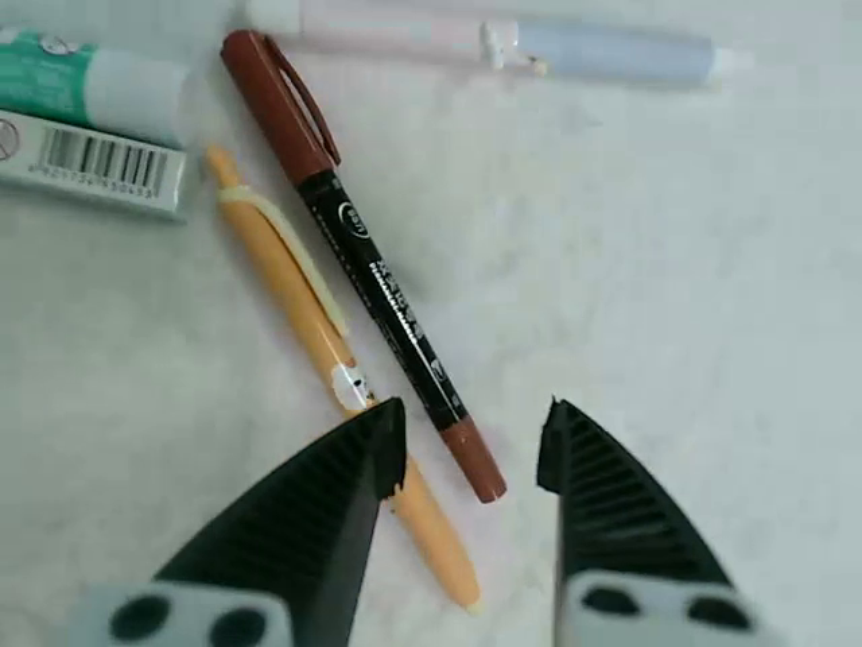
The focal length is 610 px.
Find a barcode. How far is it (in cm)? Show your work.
Pixel: (94, 135)
Opposite edges: (98, 181), (107, 140)
Apparent span = √((107 − 98)² + (181 − 140)²) = 42 px
True span ≈ 1.1 cm
Depth = focal length × true span ÷ apparent span = 610 × 1.1 ÷ 42 = 16.0 cm
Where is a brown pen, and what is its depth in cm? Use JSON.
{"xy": [365, 283], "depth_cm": 17.4}
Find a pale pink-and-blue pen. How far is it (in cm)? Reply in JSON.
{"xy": [539, 46], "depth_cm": 18.8}
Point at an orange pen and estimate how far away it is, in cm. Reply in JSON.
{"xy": [325, 351], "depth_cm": 17.3}
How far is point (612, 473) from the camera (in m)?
0.108
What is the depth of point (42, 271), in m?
0.167
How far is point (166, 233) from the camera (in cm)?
17.2
